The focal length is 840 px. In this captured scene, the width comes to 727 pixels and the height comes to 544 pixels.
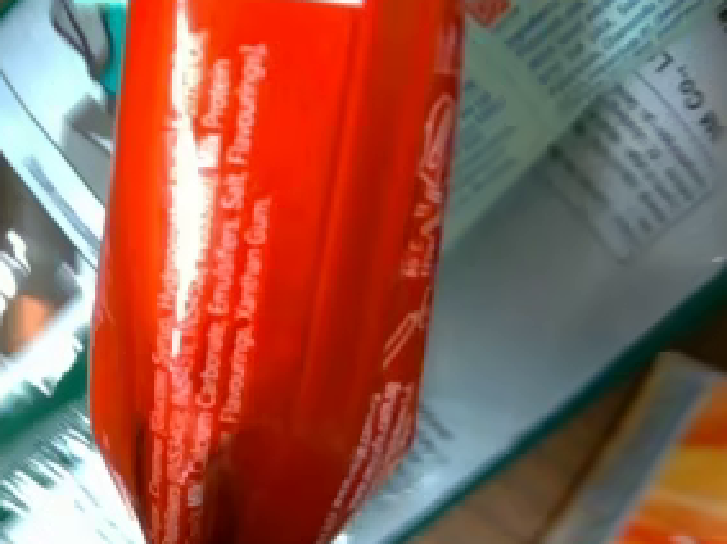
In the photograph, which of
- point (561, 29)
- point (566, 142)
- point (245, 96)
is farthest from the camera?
point (566, 142)

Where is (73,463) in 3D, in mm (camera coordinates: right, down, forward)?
(-57, 38, 156)

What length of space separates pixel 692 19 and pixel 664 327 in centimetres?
5.4

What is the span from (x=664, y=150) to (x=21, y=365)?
4.83 inches

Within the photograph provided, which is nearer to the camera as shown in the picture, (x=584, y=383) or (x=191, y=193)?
(x=191, y=193)

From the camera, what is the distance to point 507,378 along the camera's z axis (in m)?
0.158

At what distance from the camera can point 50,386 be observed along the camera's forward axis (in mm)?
155

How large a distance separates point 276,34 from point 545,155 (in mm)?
98

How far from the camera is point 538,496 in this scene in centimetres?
16.8

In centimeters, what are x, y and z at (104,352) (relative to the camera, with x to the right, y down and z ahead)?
(-2.2, 0.7, 6.9)

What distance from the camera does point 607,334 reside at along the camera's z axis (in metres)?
0.160

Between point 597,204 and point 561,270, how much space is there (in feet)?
0.042

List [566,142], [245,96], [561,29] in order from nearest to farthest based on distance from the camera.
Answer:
[245,96]
[561,29]
[566,142]

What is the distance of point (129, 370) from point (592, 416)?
0.392 ft

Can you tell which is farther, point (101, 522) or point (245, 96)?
point (101, 522)

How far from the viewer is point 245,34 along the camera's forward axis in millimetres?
62

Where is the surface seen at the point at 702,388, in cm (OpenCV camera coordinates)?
(5.3, 1.9, 14.4)

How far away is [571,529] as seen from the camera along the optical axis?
0.158 metres

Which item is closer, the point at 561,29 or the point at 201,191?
the point at 201,191

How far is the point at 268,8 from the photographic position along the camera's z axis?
0.203 feet

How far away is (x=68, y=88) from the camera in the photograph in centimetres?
15.4

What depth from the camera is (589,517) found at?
0.155 meters
